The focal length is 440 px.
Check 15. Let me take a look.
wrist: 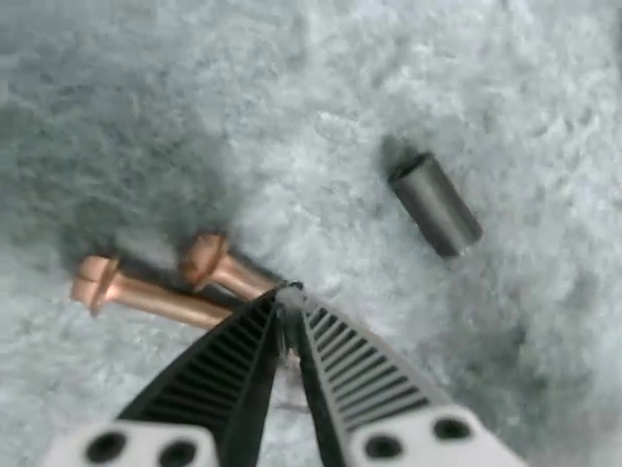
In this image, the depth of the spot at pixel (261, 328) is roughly 4.3 inches.
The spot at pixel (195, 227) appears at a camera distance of 5.5 inches.
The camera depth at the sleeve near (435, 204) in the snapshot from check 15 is 5.7 inches.
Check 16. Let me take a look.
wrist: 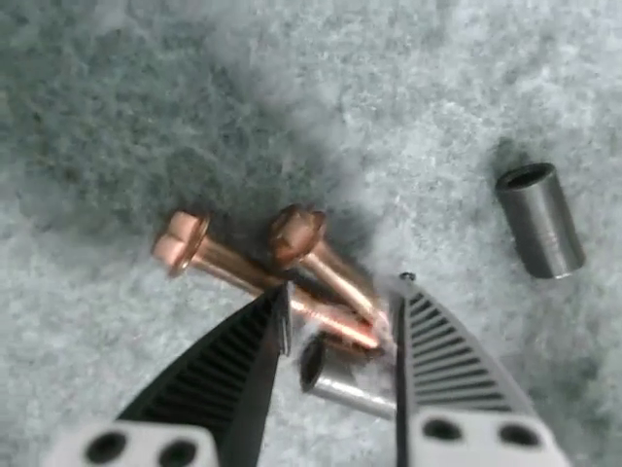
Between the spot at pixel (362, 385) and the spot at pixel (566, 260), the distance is 2.9 inches.
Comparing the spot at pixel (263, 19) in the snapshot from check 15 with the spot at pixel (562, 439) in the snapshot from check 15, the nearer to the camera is the spot at pixel (263, 19) in the snapshot from check 15.
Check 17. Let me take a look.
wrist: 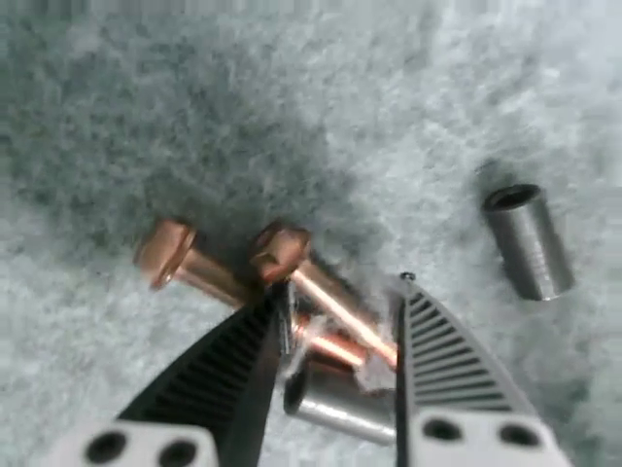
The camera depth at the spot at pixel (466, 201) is 5.4 inches.
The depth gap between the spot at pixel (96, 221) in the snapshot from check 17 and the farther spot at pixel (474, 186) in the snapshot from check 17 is 0.9 inches.
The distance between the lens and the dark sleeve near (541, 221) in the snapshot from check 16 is 5.2 inches.
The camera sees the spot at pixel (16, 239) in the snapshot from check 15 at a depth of 5.0 inches.
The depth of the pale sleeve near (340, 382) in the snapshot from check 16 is 5.2 inches.
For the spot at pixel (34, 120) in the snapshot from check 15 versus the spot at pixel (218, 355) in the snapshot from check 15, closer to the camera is the spot at pixel (218, 355) in the snapshot from check 15.
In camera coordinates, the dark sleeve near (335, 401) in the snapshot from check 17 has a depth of 5.0 inches.
